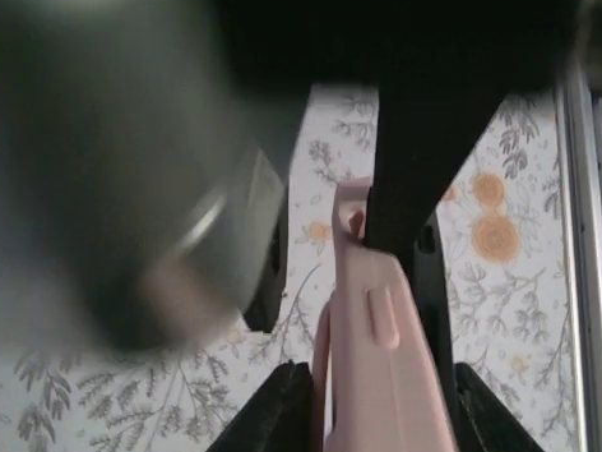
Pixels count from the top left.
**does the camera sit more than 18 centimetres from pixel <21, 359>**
yes

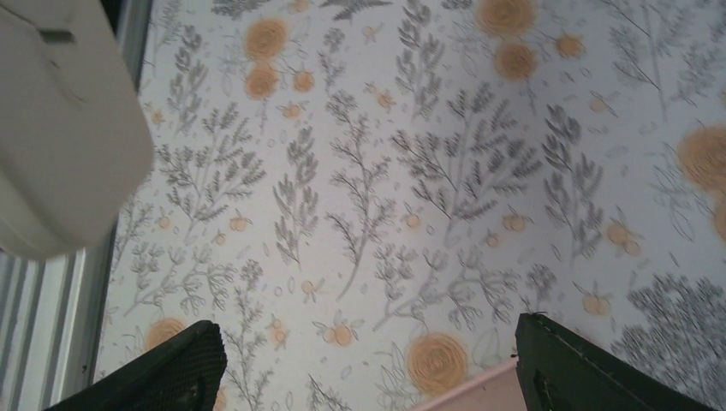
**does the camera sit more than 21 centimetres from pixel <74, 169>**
no

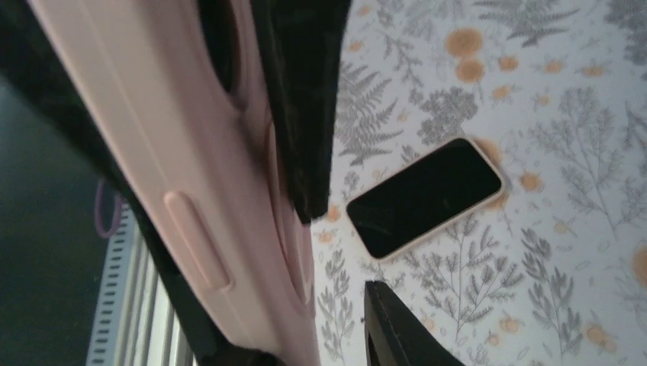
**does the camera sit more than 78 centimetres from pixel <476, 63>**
no

